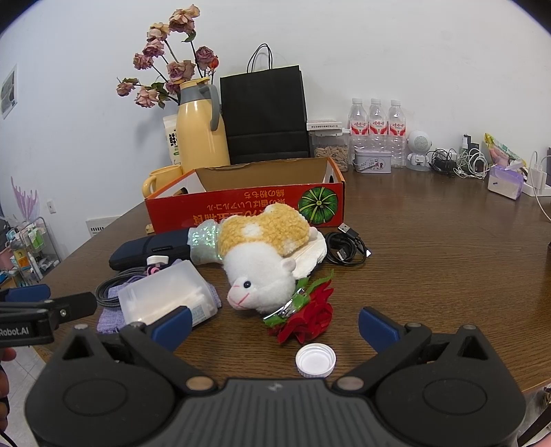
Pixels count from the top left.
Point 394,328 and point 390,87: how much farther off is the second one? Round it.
56 centimeters
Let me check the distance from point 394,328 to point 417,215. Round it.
38 centimeters
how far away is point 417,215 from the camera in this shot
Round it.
40 centimeters
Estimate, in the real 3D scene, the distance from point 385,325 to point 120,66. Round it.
125 centimeters
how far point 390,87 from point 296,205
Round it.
64 centimeters
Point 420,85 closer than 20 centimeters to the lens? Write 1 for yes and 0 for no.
0
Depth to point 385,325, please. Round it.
10 centimeters
